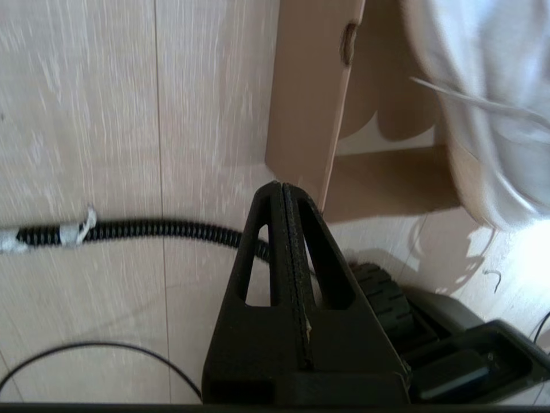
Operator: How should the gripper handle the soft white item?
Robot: Grip it gently
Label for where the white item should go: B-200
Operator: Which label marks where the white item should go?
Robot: B-200
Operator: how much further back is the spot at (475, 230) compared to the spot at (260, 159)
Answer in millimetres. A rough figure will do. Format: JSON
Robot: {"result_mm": 246}
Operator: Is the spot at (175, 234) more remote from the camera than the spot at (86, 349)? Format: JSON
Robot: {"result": false}
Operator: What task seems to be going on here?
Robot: Possibly packing or unpacking
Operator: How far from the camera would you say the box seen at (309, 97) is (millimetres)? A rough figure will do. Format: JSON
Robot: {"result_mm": 313}
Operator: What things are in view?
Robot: A cardboard box, a soft white item, a black ridged hose, a thin black cable and black gripper parts over a pale wood-look surface.
